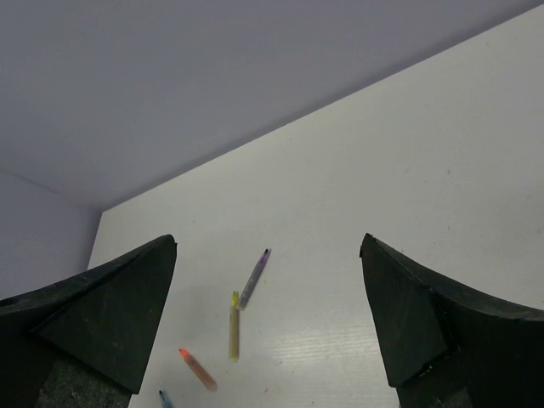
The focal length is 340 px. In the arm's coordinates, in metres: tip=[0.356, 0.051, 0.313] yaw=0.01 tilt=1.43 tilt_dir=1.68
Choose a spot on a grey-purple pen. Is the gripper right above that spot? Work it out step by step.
Grey-purple pen: pixel (246, 293)
Spot straight below the gripper: (439, 333)
Offset right in the picture ~ -0.272 m
Offset up in the picture ~ 0.083 m
Picture right, in the arm's axes = (cos(yaw), sin(yaw)) = (cos(0.01), sin(0.01)) = (1.000, 0.010)
Picture up, in the arm's axes = (-sin(yaw), cos(yaw)) = (-0.010, 1.000)
Move = offset right * picture right + offset up * picture up = -0.272 * (1.000, 0.010) + 0.083 * (-0.010, 1.000) = (-0.273, 0.080) m
Target = tip + move = (0.356, 0.051) + (-0.273, 0.080) = (0.083, 0.131) m
Length of the move = sqrt((-0.273)**2 + 0.080**2) = 0.284 m
Lined up (within 0.02 m)? 0.284 >= 0.02, so no
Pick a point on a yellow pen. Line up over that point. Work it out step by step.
Yellow pen: pixel (235, 314)
Spot straight below the gripper: (439, 333)
Offset right in the picture ~ -0.296 m
Offset up in the picture ~ 0.054 m
Picture right, in the arm's axes = (cos(yaw), sin(yaw)) = (cos(0.01), sin(0.01)) = (1.000, 0.010)
Picture up, in the arm's axes = (-sin(yaw), cos(yaw)) = (-0.010, 1.000)
Move = offset right * picture right + offset up * picture up = -0.296 * (1.000, 0.010) + 0.054 * (-0.010, 1.000) = (-0.297, 0.051) m
Target = tip + move = (0.356, 0.051) + (-0.297, 0.051) = (0.059, 0.102) m
Length of the move = sqrt((-0.297)**2 + 0.051**2) = 0.301 m
Already lined up (within 0.02 m)? 0.301 >= 0.02, so no
